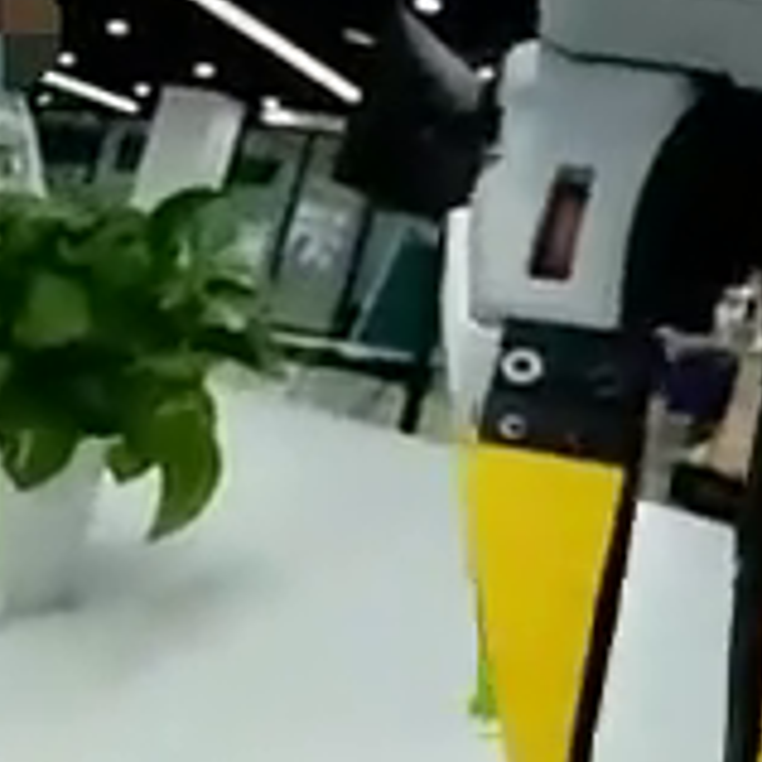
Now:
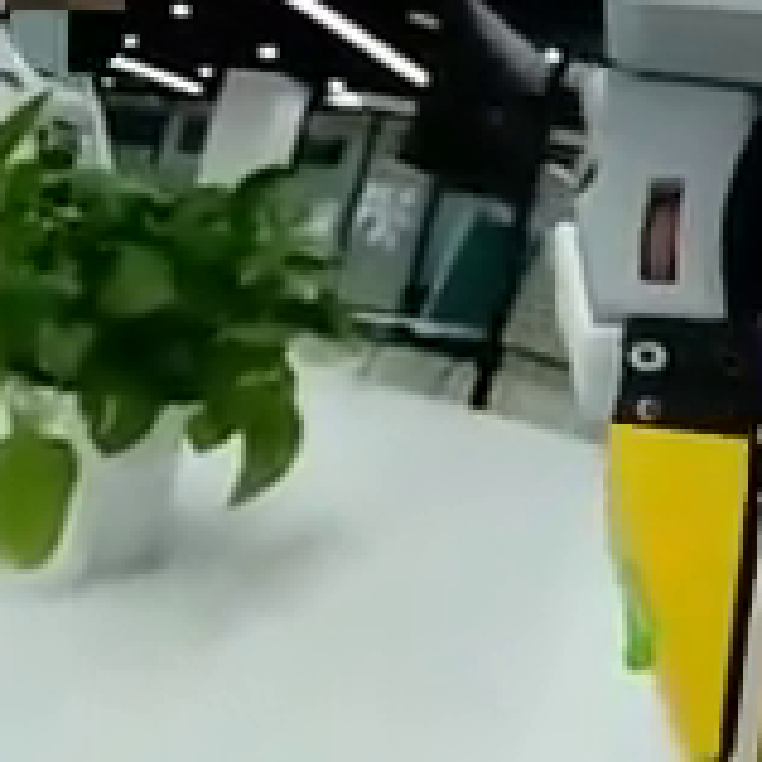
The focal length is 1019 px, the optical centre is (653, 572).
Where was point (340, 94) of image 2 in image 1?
[274, 112]
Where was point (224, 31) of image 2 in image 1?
[160, 48]
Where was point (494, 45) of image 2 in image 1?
[428, 63]
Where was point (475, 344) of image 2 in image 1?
[404, 367]
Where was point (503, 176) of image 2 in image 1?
[434, 194]
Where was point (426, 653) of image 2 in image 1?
[349, 693]
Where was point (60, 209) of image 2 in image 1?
out of view
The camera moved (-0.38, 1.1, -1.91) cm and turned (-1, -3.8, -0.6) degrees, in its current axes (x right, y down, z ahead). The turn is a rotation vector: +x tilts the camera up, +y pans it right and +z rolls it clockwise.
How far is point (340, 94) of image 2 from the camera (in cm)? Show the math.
Same point in image 1: (274, 112)
Lens distortion: too large to triangulate
Depth by eye: about 483.8 cm
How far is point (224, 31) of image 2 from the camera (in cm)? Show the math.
Same point in image 1: (160, 48)
Lens distortion: too large to triangulate
Depth by eye: about 464.1 cm
